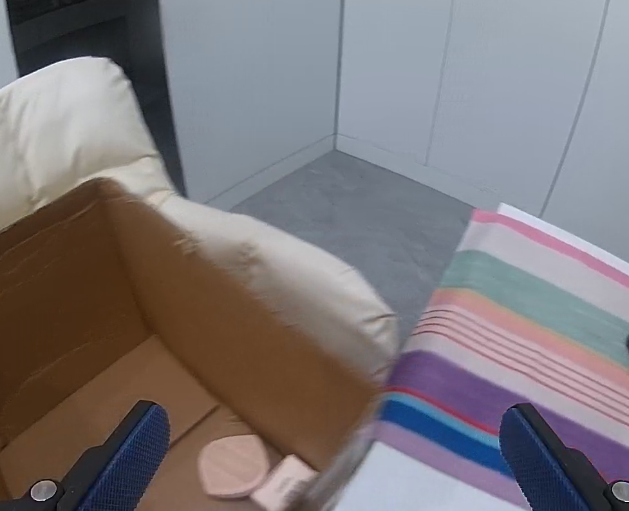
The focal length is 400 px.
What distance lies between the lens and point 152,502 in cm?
29.2

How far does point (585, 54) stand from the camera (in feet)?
2.744

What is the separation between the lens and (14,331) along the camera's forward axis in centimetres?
29.4

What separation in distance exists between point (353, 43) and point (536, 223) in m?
1.112

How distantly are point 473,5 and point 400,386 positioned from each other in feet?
3.882

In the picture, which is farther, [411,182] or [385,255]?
[411,182]

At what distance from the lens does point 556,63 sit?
91.8cm

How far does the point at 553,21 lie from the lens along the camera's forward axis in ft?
2.788

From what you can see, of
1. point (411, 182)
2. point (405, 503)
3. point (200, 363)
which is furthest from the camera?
point (411, 182)

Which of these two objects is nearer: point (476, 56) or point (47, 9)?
point (476, 56)

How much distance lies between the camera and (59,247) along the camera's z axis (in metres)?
0.304

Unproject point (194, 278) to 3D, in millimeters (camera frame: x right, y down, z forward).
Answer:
(-80, 14, 256)

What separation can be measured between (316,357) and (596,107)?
3.946ft

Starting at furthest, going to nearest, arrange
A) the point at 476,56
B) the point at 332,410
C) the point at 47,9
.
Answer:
1. the point at 47,9
2. the point at 476,56
3. the point at 332,410

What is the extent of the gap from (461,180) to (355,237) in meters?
0.482

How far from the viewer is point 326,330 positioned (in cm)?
37.7

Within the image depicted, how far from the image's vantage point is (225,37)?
0.989 m

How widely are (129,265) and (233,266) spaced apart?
0.111 m

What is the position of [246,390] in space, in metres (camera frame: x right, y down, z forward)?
(-0.056, 0.107, 0.301)

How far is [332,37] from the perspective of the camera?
1.335m

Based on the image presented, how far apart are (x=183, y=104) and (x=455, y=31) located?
0.870 metres

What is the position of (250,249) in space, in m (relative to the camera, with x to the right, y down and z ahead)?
(-0.065, -0.007, 0.399)

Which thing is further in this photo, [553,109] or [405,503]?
[553,109]
